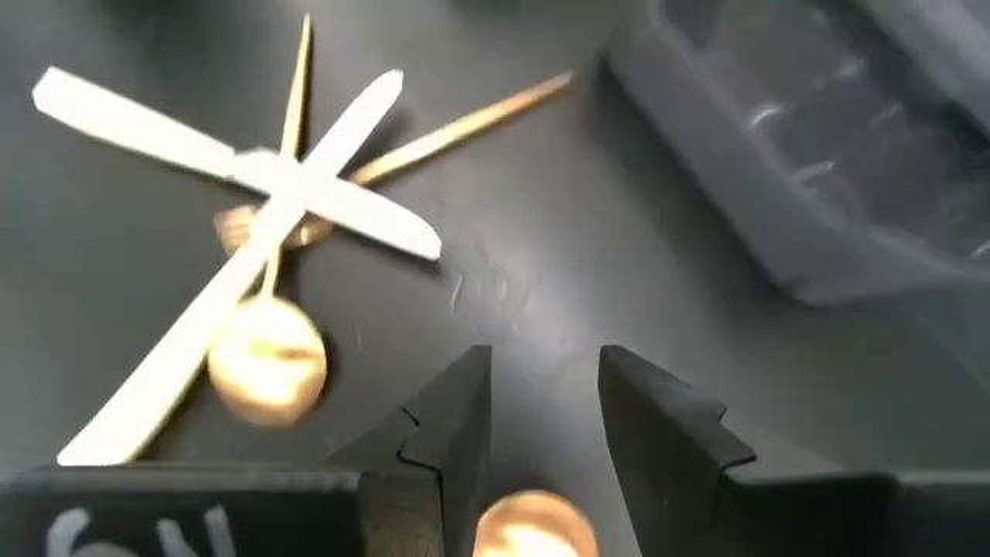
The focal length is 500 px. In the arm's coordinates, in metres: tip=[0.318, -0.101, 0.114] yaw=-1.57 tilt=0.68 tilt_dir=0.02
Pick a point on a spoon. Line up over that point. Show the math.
Spoon: at (266, 356)
Going straight down, the gripper lands at: (537, 406)
Offset right in the image ≈ -0.115 m
Offset up in the image ≈ 0.020 m
Image right, in the arm's axes = (cos(yaw), sin(yaw)) = (cos(-1.57), sin(-1.57)) = (0.001, -1.000)
Image up, in the arm's axes = (-sin(yaw), cos(yaw)) = (1.000, 0.001)
Move = offset right * image right + offset up * image up = -0.115 * (0.001, -1.000) + 0.020 * (1.000, 0.001) = (0.020, 0.115) m
Target = tip + move = (0.318, -0.101) + (0.020, 0.115) = (0.338, 0.014) m
Distance to move = sqrt(0.020^2 + 0.115^2) = 0.117 m
Lined up already (within 0.02 m)? 0.117 >= 0.02, so no
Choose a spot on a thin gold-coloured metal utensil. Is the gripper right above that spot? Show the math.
Thin gold-coloured metal utensil: at (232, 222)
Going straight down, the gripper lands at: (537, 406)
Offset right in the image ≈ -0.144 m
Offset up in the image ≈ 0.085 m
Image right, in the arm's axes = (cos(yaw), sin(yaw)) = (cos(-1.57), sin(-1.57)) = (0.001, -1.000)
Image up, in the arm's axes = (-sin(yaw), cos(yaw)) = (1.000, 0.001)
Move = offset right * image right + offset up * image up = -0.144 * (0.001, -1.000) + 0.085 * (1.000, 0.001) = (0.085, 0.144) m
Target = tip + move = (0.318, -0.101) + (0.085, 0.144) = (0.403, 0.043) m
Distance to move = sqrt(0.085^2 + 0.144^2) = 0.167 m
Lined up (within 0.02 m)? 0.167 >= 0.02, so no
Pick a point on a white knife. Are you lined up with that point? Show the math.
White knife: at (121, 427)
Going straight down, the gripper lands at: (537, 406)
Offset right in the image ≈ -0.167 m
Offset up in the image ≈ -0.010 m
Image right, in the arm's axes = (cos(yaw), sin(yaw)) = (cos(-1.57), sin(-1.57)) = (0.001, -1.000)
Image up, in the arm's axes = (-sin(yaw), cos(yaw)) = (1.000, 0.001)
Move = offset right * image right + offset up * image up = -0.167 * (0.001, -1.000) + (-0.010) * (1.000, 0.001) = (-0.010, 0.167) m
Target = tip + move = (0.318, -0.101) + (-0.010, 0.167) = (0.308, 0.066) m
Distance to move = sqrt((-0.010)^2 + 0.167^2) = 0.167 m
Lined up (within 0.02 m)? 0.167 >= 0.02, so no
